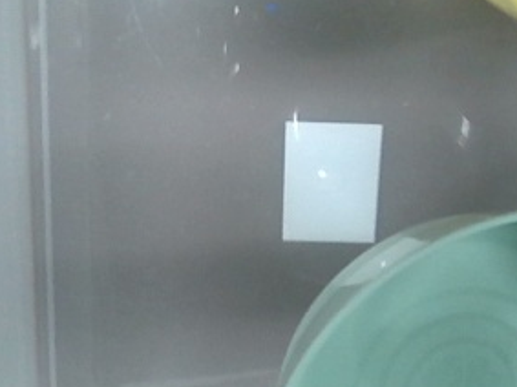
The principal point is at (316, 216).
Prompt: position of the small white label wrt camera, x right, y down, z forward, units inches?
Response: 0.2, -0.8, 10.3

